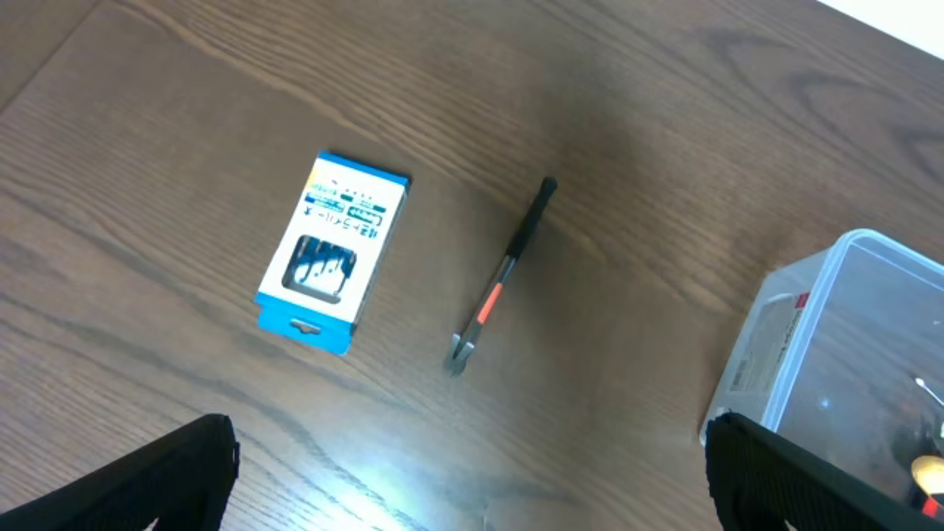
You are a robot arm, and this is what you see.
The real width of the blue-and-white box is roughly 77 mm.
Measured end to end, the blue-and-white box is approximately 151 mm.
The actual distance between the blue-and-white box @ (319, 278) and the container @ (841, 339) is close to 440 mm.
